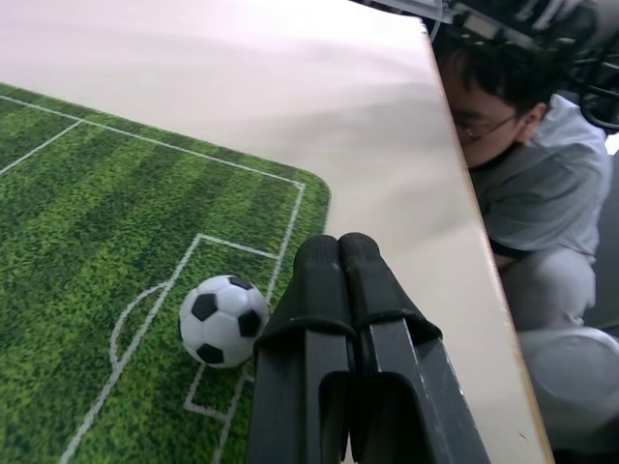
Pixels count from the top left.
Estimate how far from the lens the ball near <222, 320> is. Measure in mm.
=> 96 millimetres or so.
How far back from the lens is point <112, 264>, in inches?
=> Roughly 4.8 inches.
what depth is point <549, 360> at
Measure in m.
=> Roughly 0.325 metres.
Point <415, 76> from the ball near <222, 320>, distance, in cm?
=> They're about 35.1 centimetres apart.
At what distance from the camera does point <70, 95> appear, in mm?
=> Around 195 millimetres.
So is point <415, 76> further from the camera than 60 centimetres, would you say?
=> no
